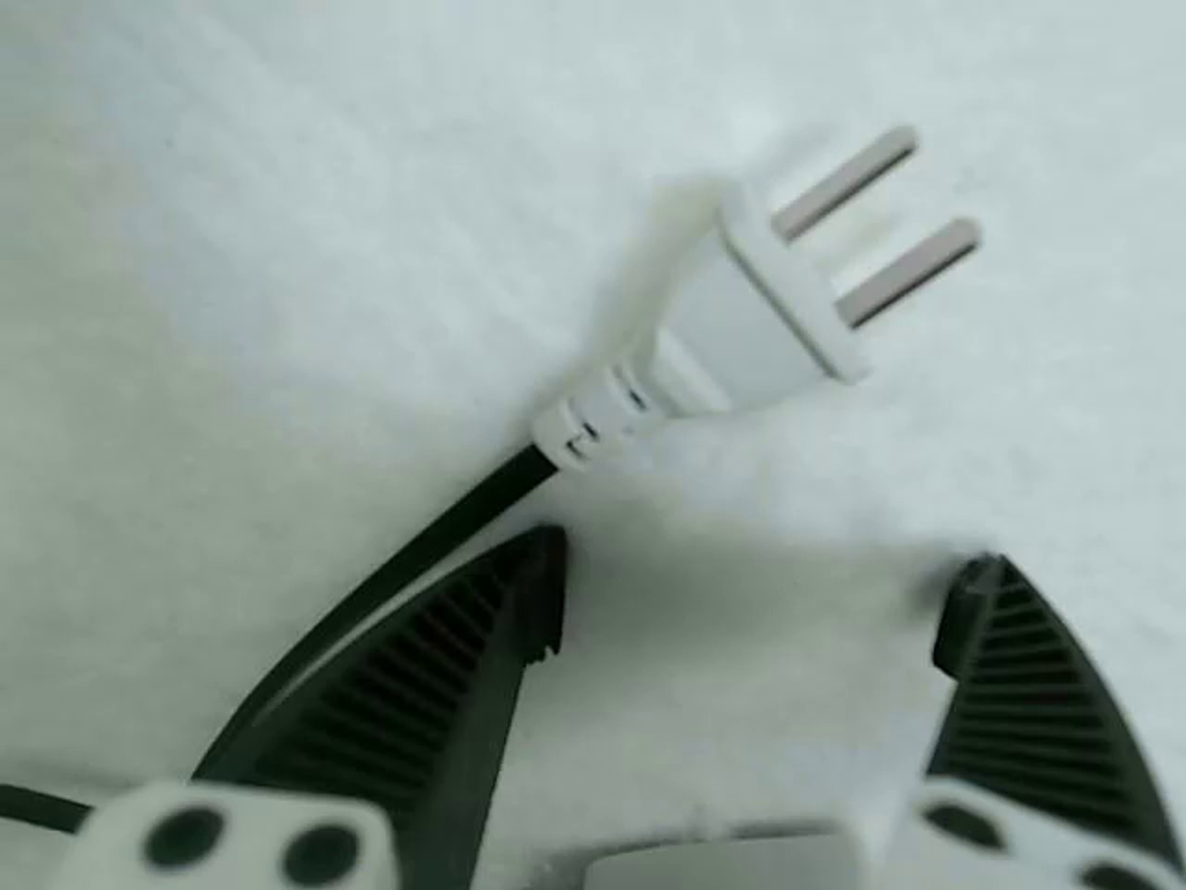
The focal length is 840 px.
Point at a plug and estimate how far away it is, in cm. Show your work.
Position in the image: (755, 325)
Edges: (686, 256), (824, 377)
Span in pixels = √((824 - 686)² + (377 - 256)²) = 184 px
Physical span ≈ 2.0 cm
Distance = focal length · physical span / span in pixels = 840 · 2.0 / 184 = 9.1 cm
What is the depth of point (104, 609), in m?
0.126
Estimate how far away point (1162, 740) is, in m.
0.131
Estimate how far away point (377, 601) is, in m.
0.121
